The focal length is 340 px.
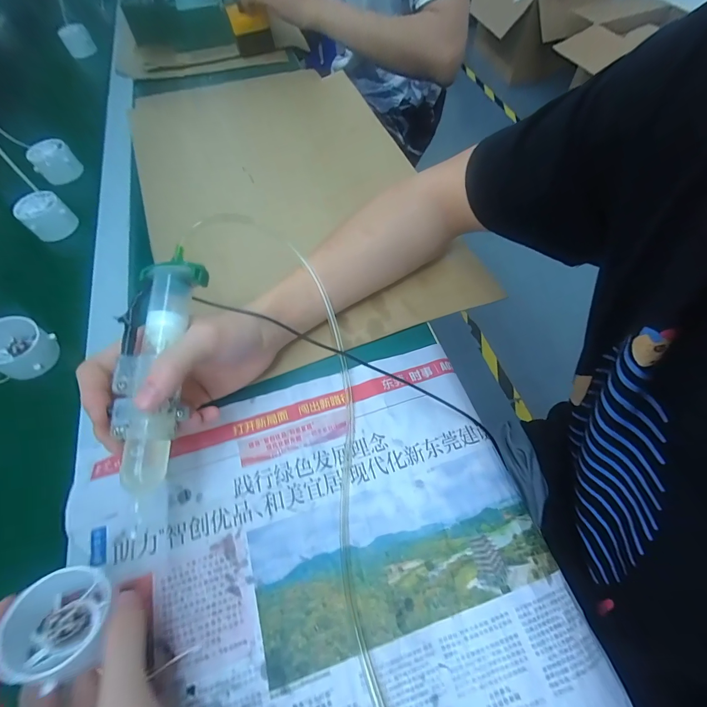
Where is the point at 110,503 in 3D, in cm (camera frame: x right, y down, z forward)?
(-19.0, 11.7, 26.6)

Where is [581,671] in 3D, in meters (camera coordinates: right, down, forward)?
(0.143, 0.200, 0.213)

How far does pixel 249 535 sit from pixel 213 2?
2.993ft

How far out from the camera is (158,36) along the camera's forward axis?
2.214 ft

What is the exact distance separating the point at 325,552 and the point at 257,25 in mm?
818

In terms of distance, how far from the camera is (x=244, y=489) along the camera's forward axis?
0.27 metres

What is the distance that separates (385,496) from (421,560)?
5.0 centimetres

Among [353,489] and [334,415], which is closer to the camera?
[353,489]

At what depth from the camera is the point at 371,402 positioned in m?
0.31

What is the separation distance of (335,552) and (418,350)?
188 mm

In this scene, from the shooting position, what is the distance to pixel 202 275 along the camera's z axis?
243mm

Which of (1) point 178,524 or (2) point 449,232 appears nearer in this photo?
(1) point 178,524

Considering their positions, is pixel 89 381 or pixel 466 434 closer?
pixel 89 381

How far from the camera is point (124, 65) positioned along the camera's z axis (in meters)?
0.62

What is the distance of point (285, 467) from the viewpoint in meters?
0.28

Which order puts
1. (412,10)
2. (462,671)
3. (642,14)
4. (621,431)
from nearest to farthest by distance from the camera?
(462,671) < (621,431) < (412,10) < (642,14)

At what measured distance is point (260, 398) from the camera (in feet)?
1.03

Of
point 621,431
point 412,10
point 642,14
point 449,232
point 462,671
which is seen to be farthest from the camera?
point 642,14

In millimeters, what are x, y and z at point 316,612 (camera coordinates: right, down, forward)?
(-25, 178, 233)

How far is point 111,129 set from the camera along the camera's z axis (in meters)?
0.67

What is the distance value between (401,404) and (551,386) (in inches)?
37.68

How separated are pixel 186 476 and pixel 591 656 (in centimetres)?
31.1

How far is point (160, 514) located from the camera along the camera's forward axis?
0.27 metres
